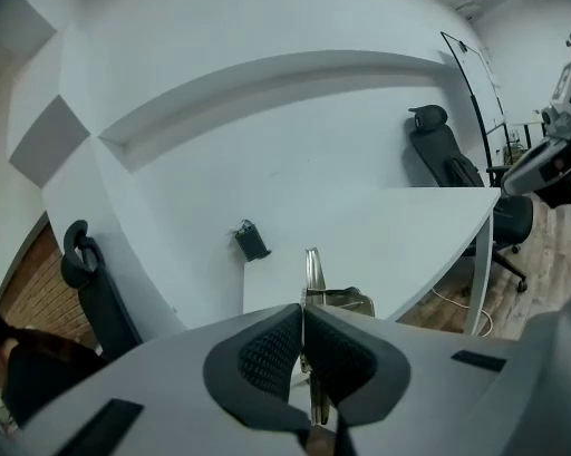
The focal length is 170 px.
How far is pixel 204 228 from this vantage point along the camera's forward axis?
75.9cm

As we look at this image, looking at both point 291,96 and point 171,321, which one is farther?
point 291,96

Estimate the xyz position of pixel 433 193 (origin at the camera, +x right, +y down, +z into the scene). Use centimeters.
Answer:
(59.2, -13.9, 52.6)

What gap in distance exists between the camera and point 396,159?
0.934m

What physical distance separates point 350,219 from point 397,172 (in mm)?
628

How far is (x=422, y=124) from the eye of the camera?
0.788 meters

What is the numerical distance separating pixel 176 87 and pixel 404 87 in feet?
4.901

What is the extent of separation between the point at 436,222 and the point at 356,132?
0.728m

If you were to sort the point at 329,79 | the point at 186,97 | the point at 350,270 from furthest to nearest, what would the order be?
the point at 329,79 → the point at 186,97 → the point at 350,270

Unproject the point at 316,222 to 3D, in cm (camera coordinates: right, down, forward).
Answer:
(15.8, -2.9, 85.4)

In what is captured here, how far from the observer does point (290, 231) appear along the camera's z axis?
846 mm

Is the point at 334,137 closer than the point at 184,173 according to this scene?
No

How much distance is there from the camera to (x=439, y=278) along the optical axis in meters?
0.246

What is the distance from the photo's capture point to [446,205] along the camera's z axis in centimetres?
40.5

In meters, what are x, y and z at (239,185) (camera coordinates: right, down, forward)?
(-0.217, -0.197, 0.765)

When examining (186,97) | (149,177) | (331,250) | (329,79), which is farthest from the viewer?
(329,79)

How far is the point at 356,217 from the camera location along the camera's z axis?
668 millimetres

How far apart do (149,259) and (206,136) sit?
0.596 meters

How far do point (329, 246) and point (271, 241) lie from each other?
1.173ft

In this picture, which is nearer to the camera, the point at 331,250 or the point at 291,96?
the point at 331,250

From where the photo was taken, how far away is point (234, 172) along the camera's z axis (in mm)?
752

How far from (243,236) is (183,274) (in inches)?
15.36

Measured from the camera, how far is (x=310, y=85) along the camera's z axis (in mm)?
755
